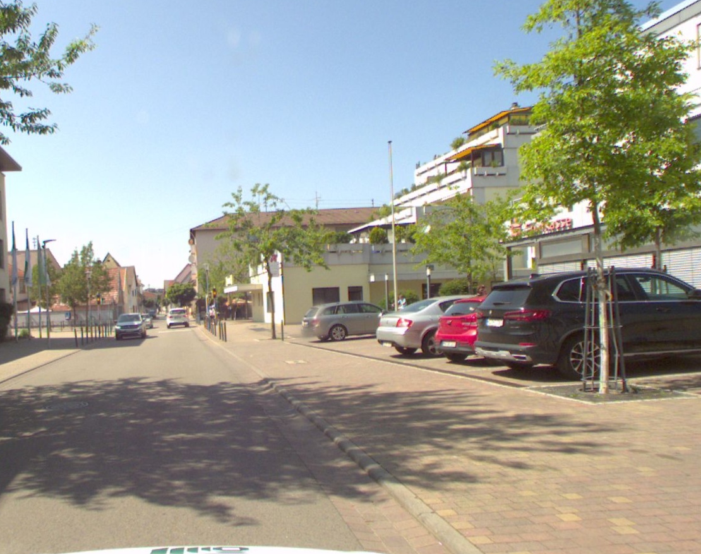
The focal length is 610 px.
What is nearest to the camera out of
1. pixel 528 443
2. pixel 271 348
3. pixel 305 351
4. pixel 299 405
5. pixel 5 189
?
pixel 528 443

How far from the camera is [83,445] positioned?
20.2 feet

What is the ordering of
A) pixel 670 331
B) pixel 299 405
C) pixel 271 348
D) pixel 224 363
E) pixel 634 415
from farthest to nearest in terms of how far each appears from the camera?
pixel 271 348, pixel 224 363, pixel 670 331, pixel 299 405, pixel 634 415

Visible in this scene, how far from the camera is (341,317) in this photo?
23.7 meters

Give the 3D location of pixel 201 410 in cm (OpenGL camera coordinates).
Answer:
(-217, -191, -855)

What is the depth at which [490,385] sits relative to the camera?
10.4 m

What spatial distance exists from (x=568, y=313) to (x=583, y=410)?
128 inches

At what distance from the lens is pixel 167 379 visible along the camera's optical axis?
1223 centimetres

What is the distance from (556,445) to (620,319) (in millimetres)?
4237

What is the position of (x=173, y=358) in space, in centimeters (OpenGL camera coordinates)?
(-520, -233, -1716)

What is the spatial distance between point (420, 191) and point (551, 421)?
164 ft

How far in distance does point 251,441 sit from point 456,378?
17.4 feet

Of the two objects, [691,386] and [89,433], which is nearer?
[89,433]

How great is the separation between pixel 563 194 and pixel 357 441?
15.4ft

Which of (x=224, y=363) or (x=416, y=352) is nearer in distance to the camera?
(x=224, y=363)

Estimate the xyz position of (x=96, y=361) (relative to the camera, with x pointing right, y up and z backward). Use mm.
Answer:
(-7471, -2440, -16777)

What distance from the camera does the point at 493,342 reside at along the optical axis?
11552 mm

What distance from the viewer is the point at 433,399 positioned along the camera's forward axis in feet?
30.3

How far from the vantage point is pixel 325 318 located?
77.0 ft

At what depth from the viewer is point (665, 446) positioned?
20.6 ft

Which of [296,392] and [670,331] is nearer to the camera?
[296,392]

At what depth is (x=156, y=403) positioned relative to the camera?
29.7 ft

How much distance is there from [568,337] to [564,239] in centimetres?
1589
